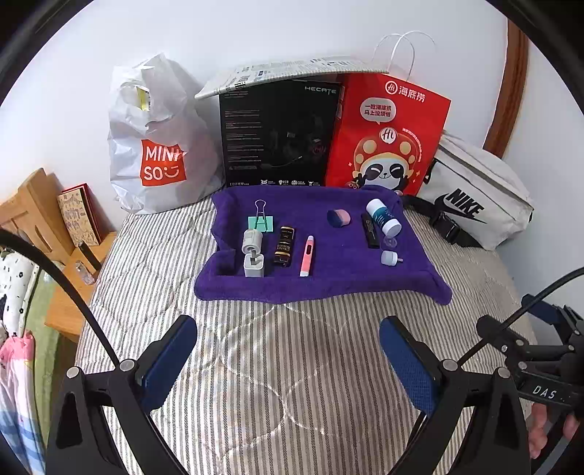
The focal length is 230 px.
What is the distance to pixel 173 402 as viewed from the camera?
0.20 m

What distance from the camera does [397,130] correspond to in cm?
34.7

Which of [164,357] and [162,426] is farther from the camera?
[162,426]

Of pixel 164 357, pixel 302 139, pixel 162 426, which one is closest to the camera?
pixel 164 357

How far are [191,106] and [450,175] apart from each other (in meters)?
0.54

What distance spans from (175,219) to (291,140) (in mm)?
266

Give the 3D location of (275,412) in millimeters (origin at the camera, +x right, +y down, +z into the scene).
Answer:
(-14, 176, 203)

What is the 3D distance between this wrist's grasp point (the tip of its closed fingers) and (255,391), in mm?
155

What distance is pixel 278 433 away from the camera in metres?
0.19

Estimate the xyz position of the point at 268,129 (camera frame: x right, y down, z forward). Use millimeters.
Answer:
(-35, -222, 357)

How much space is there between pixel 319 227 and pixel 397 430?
0.34 meters

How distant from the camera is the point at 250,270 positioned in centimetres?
29.3

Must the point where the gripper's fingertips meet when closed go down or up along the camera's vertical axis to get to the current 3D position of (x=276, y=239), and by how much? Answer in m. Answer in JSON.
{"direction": "up", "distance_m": 0.057}

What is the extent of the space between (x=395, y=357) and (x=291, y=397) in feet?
0.58

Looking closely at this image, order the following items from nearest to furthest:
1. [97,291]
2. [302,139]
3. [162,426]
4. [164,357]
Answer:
[164,357] → [162,426] → [97,291] → [302,139]

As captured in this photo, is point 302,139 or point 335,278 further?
point 302,139

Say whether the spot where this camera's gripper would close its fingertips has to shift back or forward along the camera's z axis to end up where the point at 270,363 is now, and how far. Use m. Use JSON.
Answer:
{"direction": "forward", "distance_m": 0.113}

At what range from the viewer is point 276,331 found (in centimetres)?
27.0

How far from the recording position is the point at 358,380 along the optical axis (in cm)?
23.1

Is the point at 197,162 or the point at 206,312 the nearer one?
the point at 206,312

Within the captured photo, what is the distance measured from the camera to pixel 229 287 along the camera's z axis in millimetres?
278

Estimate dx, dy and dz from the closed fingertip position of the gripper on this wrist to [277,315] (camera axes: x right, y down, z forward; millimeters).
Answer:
(-13, 46, 155)

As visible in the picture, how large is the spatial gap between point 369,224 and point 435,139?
0.811ft

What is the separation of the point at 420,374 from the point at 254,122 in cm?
40.8

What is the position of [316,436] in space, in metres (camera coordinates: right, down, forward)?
(0.031, 0.201, 0.185)

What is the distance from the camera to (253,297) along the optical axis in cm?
29.1

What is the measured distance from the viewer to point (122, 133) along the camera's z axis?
0.837ft
